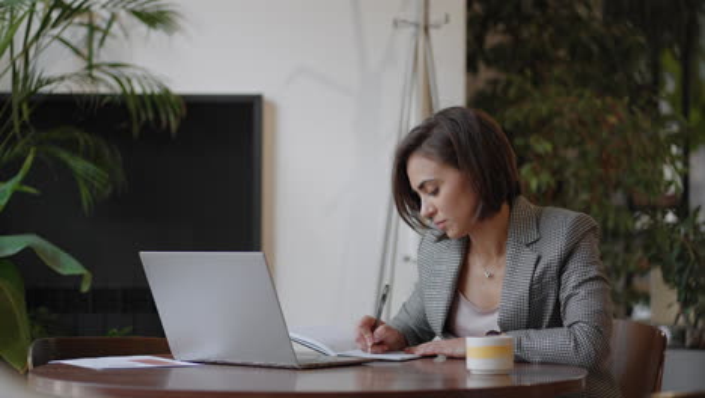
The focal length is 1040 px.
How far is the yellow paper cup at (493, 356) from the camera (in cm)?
176.6
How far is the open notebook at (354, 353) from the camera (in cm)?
218.9
